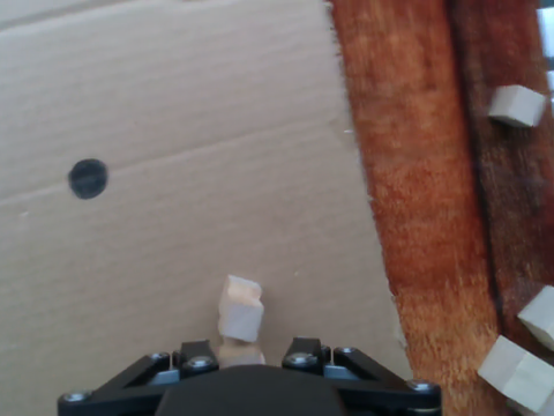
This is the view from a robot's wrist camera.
### What distance separates the spot at pixel [531, 192] from the camera?
Options: 34.7 centimetres | 106.8 centimetres | 19.8 centimetres | 60.9 centimetres
34.7 centimetres

### What distance separates the spot at pixel [46, 149] from the camera?
Options: 28.6 centimetres | 13.9 centimetres | 6.8 centimetres | 58.7 centimetres
28.6 centimetres

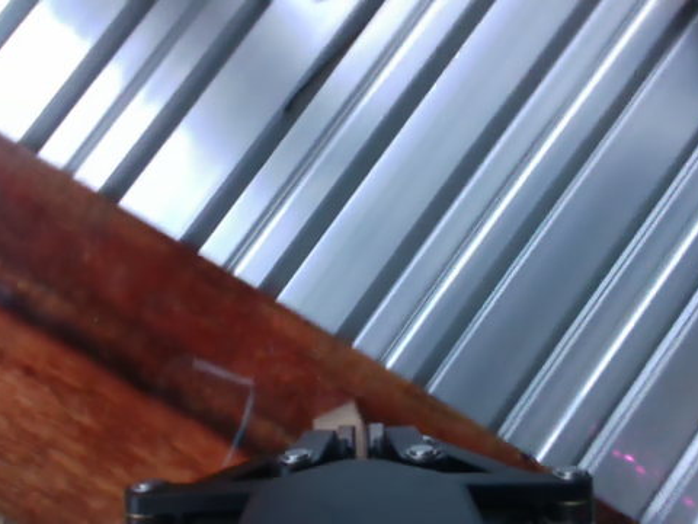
### What distance separates the spot at pixel [612, 214] from the camera?
Options: 30.1 centimetres | 58.1 centimetres | 15.6 centimetres | 112.0 centimetres
30.1 centimetres

### What distance separates the spot at pixel [197, 69] from the camera?
Options: 29.4 centimetres | 53.1 centimetres
29.4 centimetres

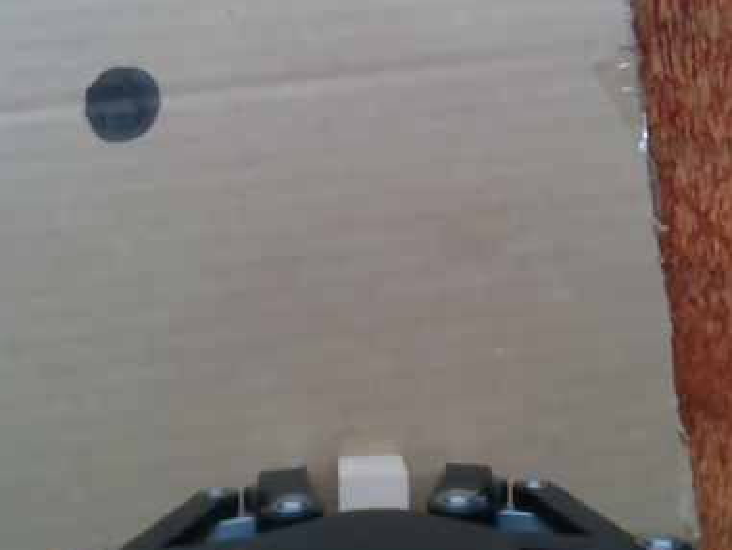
### What distance separates the spot at pixel [706, 24] from the camera?
Options: 68.6 centimetres | 26.9 centimetres | 43.0 centimetres
26.9 centimetres

### What distance separates the spot at pixel [254, 87] from the camera?
Options: 51.8 centimetres | 12.7 centimetres | 25.7 centimetres | 104.5 centimetres
25.7 centimetres

